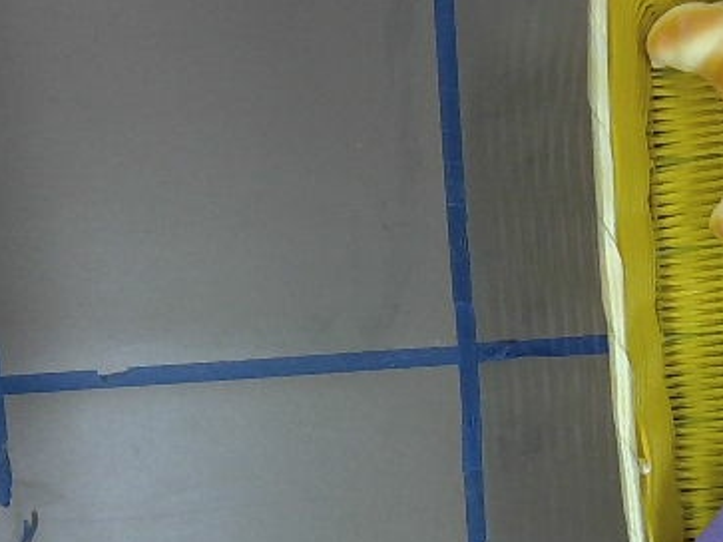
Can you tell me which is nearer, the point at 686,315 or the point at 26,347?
the point at 686,315

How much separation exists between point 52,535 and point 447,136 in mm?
292

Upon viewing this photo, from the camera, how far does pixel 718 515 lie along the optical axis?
0.411 m

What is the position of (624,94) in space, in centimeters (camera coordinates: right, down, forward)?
(11.9, -8.0, 41.6)

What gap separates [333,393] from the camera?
478 millimetres

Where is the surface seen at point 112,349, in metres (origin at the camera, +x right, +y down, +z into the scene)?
(-0.127, 0.041, 0.485)

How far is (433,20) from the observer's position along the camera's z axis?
1.518 ft

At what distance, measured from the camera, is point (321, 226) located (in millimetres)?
473

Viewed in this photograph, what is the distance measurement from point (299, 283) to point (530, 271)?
118 millimetres

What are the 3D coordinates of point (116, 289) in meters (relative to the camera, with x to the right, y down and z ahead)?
(-0.124, 0.010, 0.483)

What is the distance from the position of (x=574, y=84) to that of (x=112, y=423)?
292 mm

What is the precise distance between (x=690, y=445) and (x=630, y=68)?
19.0 cm

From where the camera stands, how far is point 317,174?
47.2 cm

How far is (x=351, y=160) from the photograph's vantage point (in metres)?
0.470

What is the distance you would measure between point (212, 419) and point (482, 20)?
0.243 meters

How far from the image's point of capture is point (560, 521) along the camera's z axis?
1.553ft

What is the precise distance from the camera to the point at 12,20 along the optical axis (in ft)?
1.570

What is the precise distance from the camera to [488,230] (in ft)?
1.532

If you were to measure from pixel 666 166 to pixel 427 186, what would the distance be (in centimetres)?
11.9
